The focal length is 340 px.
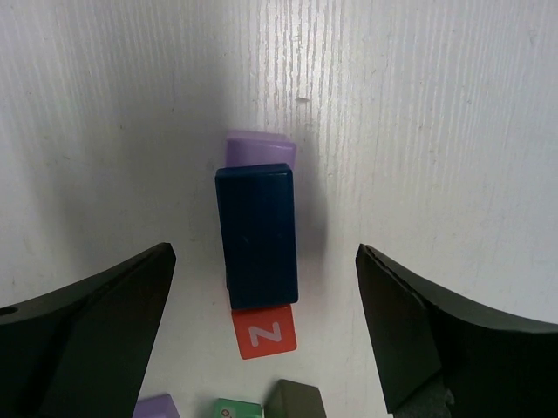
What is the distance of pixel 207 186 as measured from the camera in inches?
6.78

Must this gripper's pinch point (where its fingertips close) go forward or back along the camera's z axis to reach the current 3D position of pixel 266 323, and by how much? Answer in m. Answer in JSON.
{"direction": "forward", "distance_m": 0.019}

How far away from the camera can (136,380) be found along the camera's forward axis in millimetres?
113

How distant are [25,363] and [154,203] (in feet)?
0.375

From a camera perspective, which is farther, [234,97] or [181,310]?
[181,310]

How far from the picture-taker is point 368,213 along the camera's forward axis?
18.8 cm

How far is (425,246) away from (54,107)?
204 mm

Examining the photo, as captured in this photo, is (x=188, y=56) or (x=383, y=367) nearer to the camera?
(x=383, y=367)

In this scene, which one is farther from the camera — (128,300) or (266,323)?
(266,323)

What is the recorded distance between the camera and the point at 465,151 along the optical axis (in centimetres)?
18.1

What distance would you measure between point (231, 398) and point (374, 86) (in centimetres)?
20.6

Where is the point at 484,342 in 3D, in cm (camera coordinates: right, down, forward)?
(3.6, 2.3, 5.9)

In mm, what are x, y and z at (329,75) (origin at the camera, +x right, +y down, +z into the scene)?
(24, -66, 161)

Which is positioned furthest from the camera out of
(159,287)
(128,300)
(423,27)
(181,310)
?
(181,310)

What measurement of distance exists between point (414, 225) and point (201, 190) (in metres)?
0.119

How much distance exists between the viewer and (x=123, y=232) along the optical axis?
0.175 meters

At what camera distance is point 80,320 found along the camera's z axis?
0.265ft

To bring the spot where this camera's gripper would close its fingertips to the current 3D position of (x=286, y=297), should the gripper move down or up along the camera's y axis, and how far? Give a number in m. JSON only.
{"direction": "down", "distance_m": 0.019}

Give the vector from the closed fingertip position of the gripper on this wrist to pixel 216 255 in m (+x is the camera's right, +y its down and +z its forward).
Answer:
(-0.028, 0.006, 0.036)

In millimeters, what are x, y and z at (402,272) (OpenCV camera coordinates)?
(40, 19, 110)

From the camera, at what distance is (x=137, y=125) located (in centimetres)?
15.9

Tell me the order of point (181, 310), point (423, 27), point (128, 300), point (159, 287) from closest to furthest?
point (128, 300) → point (159, 287) → point (423, 27) → point (181, 310)

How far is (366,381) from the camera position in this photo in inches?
9.06

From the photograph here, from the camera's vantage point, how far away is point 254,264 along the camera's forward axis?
141 millimetres

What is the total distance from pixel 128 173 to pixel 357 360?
18.0 cm

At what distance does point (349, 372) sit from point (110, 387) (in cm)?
17.0

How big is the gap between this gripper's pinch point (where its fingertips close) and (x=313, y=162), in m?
0.055
